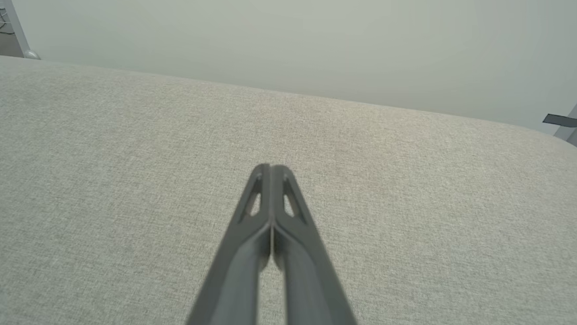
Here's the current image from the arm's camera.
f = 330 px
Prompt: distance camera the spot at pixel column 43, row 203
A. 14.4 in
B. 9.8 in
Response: B.

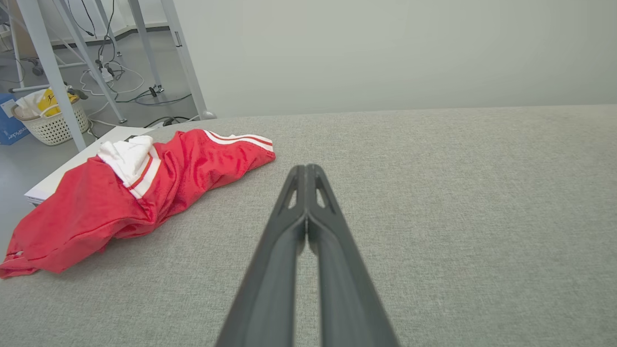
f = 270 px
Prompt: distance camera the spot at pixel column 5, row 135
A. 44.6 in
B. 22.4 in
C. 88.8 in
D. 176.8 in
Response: A.

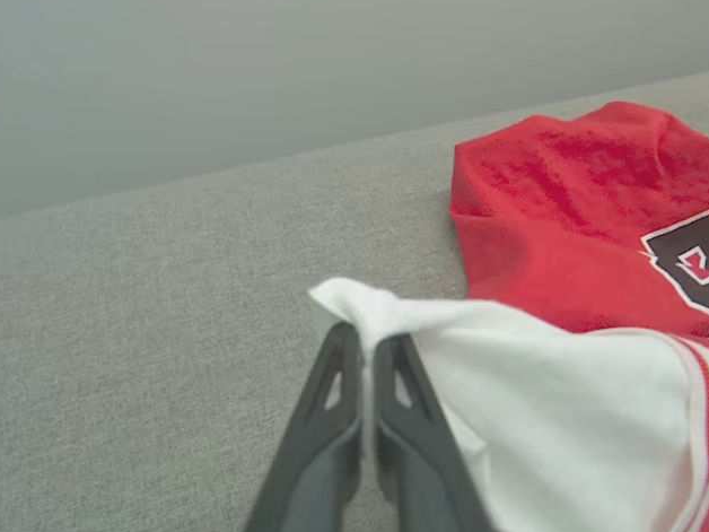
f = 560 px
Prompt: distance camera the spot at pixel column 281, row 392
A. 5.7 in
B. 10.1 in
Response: B.

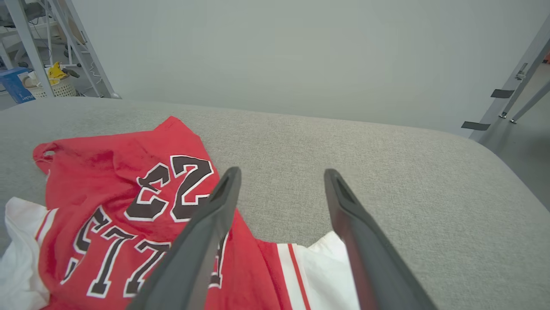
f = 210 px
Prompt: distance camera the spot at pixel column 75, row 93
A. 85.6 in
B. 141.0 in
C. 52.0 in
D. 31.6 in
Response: C.

